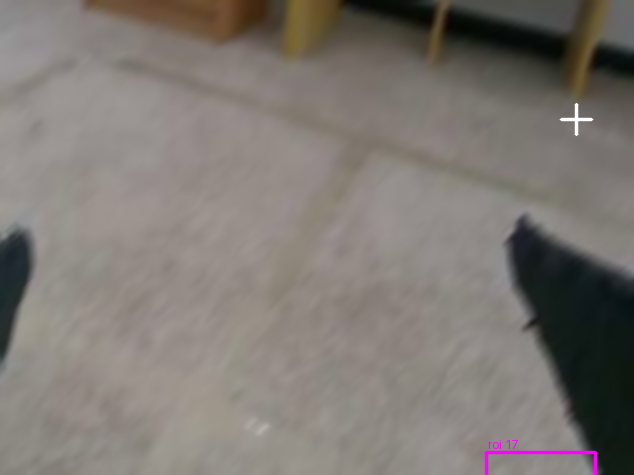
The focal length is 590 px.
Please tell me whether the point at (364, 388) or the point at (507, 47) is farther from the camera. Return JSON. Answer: {"result": "point at (507, 47)"}
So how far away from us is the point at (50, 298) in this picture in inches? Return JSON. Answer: {"result_in": 25.7}
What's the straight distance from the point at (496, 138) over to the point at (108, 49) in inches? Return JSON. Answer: {"result_in": 32.1}
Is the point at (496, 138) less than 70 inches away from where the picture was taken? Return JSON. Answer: {"result": true}
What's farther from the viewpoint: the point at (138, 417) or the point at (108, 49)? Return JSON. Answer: {"result": "point at (108, 49)"}
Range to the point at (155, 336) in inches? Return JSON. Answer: {"result_in": 25.1}
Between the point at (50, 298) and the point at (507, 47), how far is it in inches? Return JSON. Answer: {"result_in": 52.6}
